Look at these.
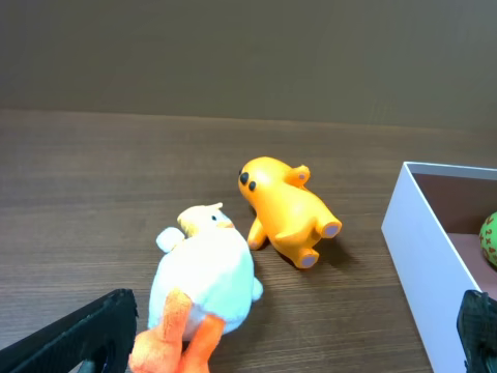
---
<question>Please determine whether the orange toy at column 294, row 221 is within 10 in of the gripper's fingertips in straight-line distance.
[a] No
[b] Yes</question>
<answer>[b] Yes</answer>
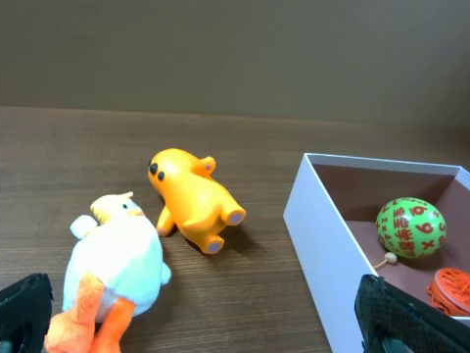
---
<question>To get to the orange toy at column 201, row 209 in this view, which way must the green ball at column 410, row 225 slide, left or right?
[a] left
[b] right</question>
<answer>[a] left</answer>
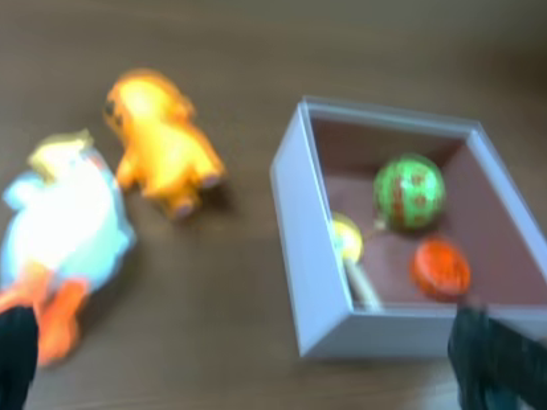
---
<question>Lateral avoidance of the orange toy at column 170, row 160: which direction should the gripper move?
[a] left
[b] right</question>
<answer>[b] right</answer>
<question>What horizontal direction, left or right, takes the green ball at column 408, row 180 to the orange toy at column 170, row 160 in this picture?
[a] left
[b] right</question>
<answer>[a] left</answer>
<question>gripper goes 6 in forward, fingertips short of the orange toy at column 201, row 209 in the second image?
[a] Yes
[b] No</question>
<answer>[a] Yes</answer>
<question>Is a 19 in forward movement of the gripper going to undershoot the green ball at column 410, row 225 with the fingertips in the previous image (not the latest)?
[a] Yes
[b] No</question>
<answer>[b] No</answer>
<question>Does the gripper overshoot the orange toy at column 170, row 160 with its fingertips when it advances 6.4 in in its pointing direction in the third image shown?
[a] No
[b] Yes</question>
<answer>[a] No</answer>
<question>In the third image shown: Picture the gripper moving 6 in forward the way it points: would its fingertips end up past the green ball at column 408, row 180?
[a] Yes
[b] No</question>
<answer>[b] No</answer>
